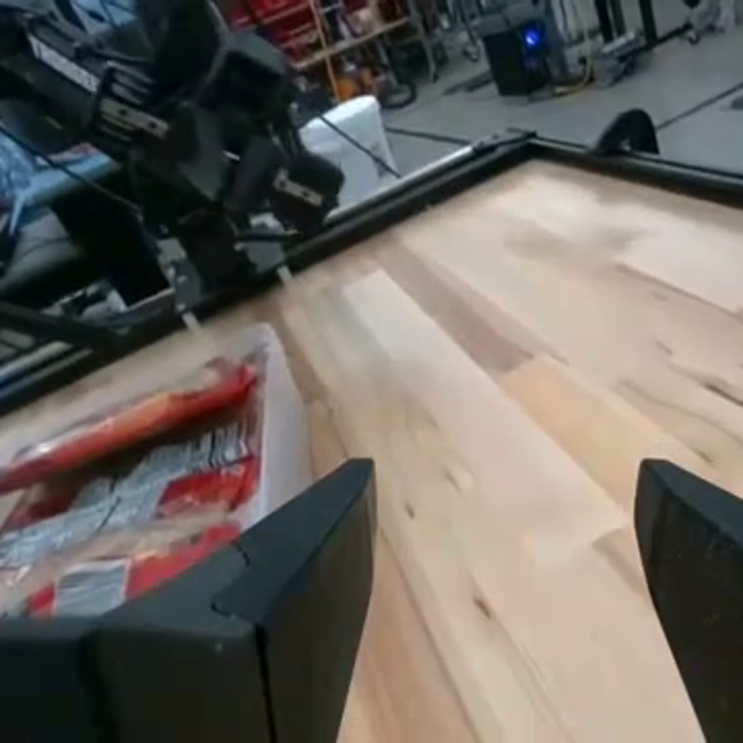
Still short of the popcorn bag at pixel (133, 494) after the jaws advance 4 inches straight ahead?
Yes.

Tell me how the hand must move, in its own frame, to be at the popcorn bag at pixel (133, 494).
Left by 16.7 centimetres; down by 12.0 centimetres; forward by 20.0 centimetres.

